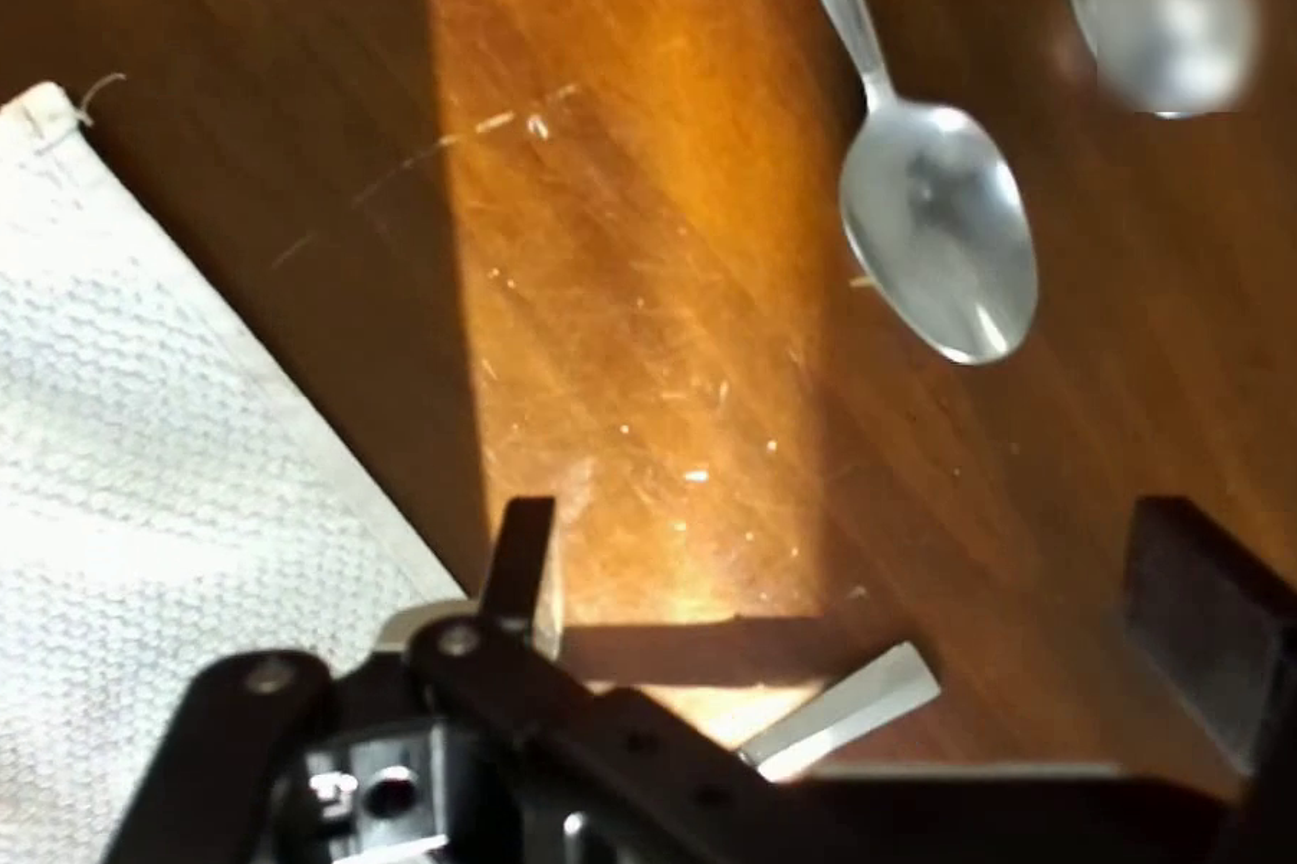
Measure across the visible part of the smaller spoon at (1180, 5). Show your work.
Actual span: about 3.3 cm
Edge pixels: (1070, 5), (1257, 5)
Span in the image = 1257 - 1070 = 187 px
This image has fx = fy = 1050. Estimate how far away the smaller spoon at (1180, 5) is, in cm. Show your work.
Distance from the camera = focal length * actual span / span in the image = 1050 * 3.3 / 187 = 18.5 cm
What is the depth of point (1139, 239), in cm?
22.3
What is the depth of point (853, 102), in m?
0.212
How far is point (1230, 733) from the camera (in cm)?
13.3
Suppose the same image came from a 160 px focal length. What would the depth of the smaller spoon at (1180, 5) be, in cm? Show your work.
Distance from the camera = focal length * actual span / span in the image = 160 * 3.3 / 187 = 2.8 cm
